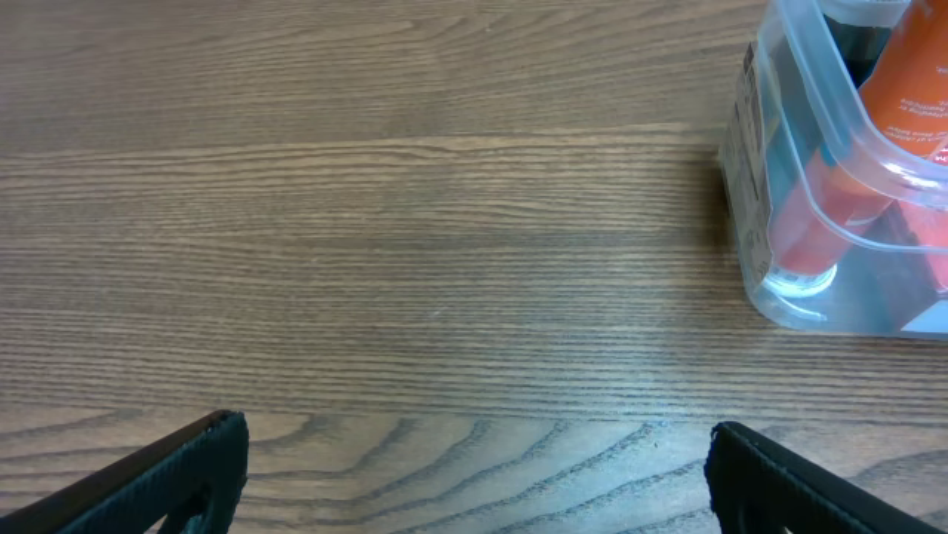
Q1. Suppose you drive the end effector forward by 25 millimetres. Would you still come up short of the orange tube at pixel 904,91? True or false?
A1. true

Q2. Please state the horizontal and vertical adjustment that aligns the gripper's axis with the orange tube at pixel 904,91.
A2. 11.4 centimetres to the right; 5.9 centimetres up

